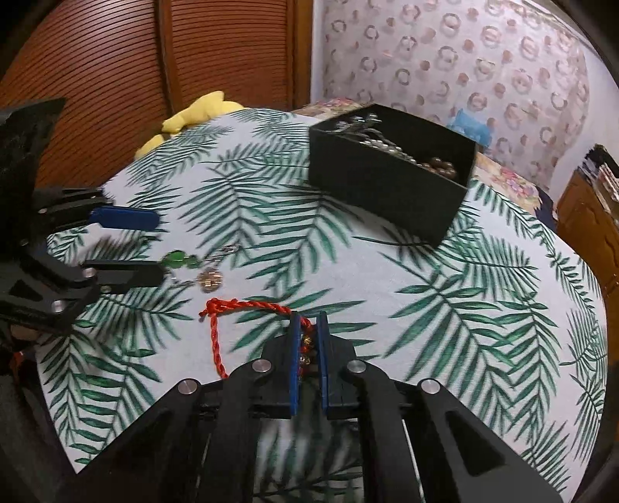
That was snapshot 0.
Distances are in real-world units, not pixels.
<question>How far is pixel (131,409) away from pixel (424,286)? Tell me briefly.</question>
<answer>It's about 20.3 cm.</answer>
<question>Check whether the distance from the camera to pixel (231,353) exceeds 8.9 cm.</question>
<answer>yep</answer>
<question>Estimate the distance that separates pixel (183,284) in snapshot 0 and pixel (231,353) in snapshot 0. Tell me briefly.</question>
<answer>roughly 6.1 cm</answer>
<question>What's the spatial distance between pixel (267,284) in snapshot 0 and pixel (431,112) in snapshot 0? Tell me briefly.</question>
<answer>About 206.4 cm apart.</answer>
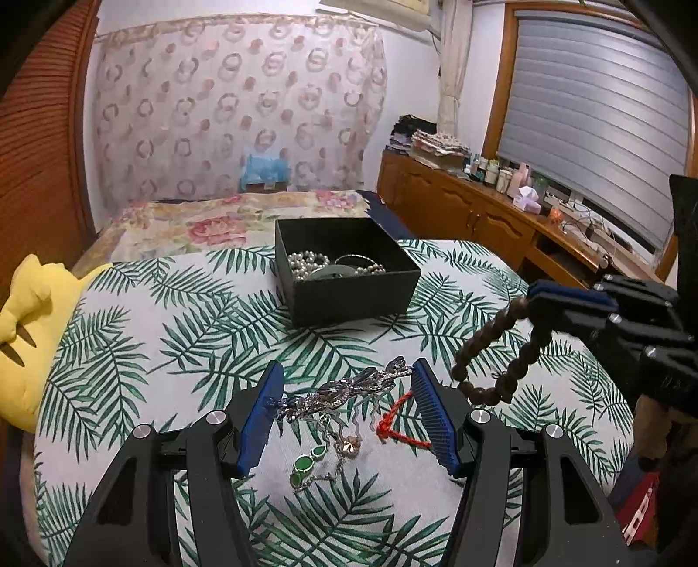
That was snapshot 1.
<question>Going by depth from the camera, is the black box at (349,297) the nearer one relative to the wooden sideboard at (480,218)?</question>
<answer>yep</answer>
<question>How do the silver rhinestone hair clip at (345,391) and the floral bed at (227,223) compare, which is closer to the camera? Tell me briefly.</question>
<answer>The silver rhinestone hair clip is nearer.</answer>
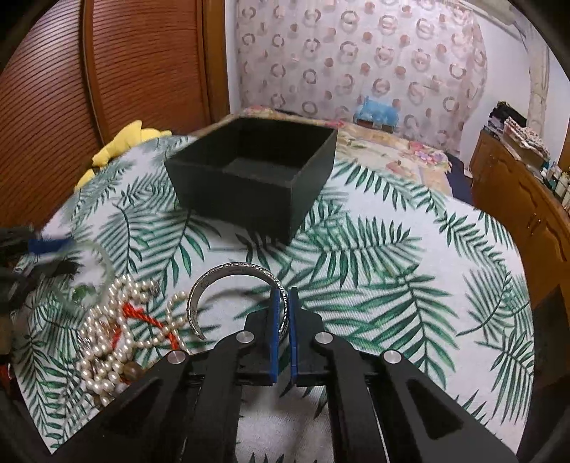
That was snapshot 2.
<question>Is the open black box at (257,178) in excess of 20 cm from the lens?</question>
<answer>nope</answer>
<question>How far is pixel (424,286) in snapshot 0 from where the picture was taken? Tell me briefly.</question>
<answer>Pixel (424,286) in snapshot 0 sits about 14.4 cm away.</answer>
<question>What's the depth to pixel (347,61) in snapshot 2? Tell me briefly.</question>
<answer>Close to 134.1 cm.</answer>
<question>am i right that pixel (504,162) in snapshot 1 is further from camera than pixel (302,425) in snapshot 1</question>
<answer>yep</answer>
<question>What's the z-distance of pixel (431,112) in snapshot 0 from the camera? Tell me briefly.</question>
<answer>About 146.6 cm from the camera.</answer>
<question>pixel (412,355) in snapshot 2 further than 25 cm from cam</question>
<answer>nope</answer>
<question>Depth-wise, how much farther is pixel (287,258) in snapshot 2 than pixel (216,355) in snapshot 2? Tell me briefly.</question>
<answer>Pixel (287,258) in snapshot 2 is 10.2 cm farther back.</answer>
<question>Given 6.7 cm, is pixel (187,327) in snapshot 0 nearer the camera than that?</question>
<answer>nope</answer>
